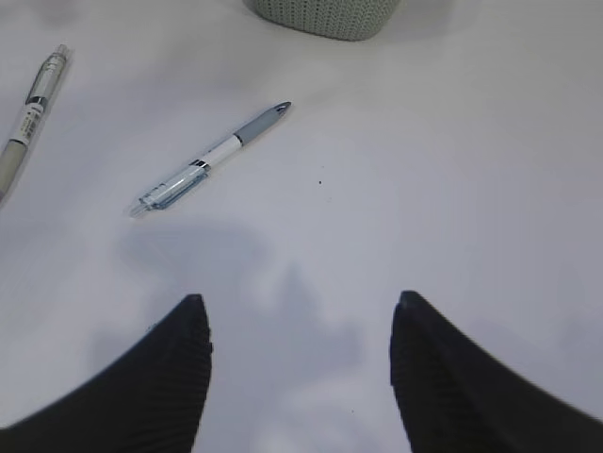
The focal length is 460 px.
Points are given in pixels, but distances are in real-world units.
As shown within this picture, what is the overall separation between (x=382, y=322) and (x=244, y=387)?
9.7 centimetres

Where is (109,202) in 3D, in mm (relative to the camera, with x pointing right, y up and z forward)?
(-135, 4, 325)

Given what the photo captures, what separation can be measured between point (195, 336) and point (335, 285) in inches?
8.52

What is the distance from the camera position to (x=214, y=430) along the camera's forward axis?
0.885 feet

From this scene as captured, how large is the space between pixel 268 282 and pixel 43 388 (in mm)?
145

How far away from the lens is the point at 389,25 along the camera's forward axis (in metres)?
0.422

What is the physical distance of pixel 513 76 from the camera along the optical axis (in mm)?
407

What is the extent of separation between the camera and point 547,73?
412mm

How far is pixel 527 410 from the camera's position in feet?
0.226

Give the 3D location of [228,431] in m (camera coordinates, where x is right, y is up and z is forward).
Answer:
(-0.043, -0.130, 0.270)

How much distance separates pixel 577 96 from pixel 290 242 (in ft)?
0.932

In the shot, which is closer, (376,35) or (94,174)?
(94,174)

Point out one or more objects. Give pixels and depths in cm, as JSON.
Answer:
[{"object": "blue pen", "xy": [209, 160], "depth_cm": 33.6}]

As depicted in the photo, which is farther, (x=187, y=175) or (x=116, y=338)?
(x=187, y=175)

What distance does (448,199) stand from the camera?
0.349 metres

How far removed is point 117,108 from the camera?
359 millimetres

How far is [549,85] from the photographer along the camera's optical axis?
1.333 ft
